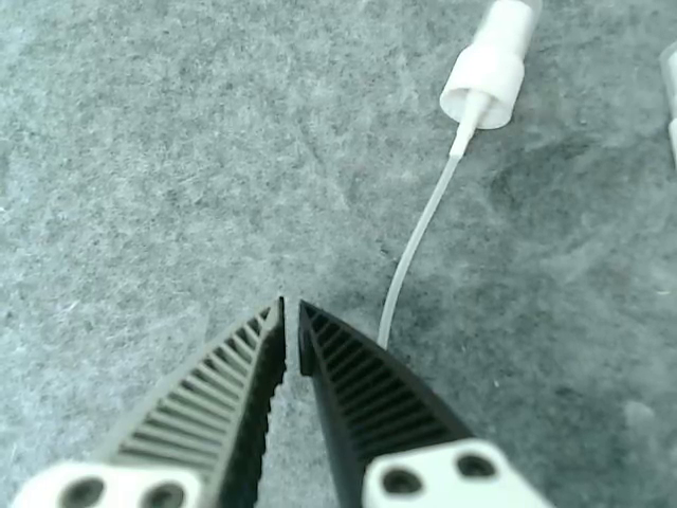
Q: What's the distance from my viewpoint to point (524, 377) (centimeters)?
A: 13.4
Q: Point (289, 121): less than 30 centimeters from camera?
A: yes
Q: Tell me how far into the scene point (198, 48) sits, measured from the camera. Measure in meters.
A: 0.166
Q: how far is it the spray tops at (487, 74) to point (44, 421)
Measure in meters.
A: 0.168
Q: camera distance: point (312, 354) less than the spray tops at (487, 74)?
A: yes
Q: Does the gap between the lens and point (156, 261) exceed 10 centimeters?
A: yes
